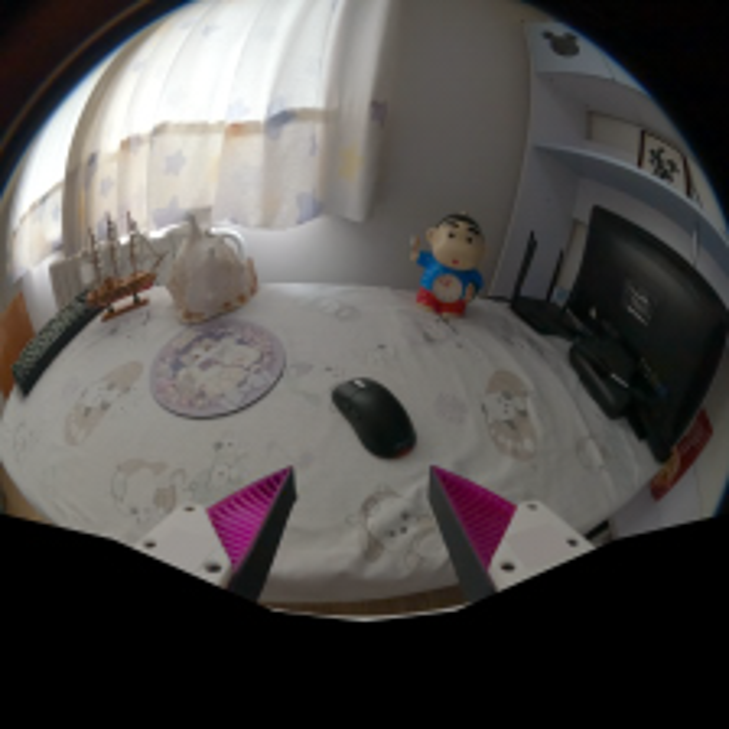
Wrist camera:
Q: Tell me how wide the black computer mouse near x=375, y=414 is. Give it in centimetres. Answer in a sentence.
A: The black computer mouse near x=375, y=414 measures 6.1 cm across.
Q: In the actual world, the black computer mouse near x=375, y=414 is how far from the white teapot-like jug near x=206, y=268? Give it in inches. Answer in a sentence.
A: The distance of the black computer mouse near x=375, y=414 from the white teapot-like jug near x=206, y=268 is about 14.9 in.
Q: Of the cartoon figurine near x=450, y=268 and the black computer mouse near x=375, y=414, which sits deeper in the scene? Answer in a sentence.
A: Checking the cartoon figurine near x=450, y=268 against the black computer mouse near x=375, y=414, the farther from the camera turns out to be the cartoon figurine.
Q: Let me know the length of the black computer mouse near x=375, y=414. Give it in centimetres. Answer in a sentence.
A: In real life, the black computer mouse near x=375, y=414 is about 10.9 cm long.
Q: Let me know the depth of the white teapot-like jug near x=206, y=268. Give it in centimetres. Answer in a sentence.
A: The distance between the lens and the white teapot-like jug near x=206, y=268 is 42.1 cm.
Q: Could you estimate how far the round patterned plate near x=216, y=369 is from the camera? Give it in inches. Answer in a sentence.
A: Relative to the camera, the round patterned plate near x=216, y=369 sits at a depth of 14.8 in.
